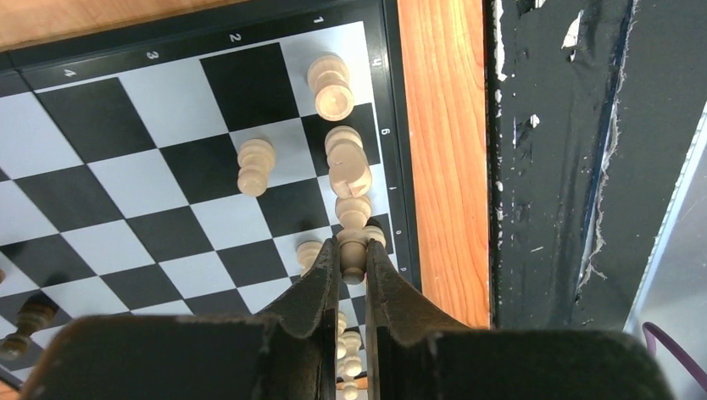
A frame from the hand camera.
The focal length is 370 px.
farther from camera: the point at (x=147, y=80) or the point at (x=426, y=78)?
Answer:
point at (x=426, y=78)
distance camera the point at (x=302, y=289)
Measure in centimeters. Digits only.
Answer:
9.2
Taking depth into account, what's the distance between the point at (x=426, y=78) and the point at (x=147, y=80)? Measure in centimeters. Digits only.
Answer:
11.9
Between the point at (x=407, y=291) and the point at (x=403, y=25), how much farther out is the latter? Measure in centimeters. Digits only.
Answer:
6.7
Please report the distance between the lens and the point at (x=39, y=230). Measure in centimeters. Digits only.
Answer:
17.5
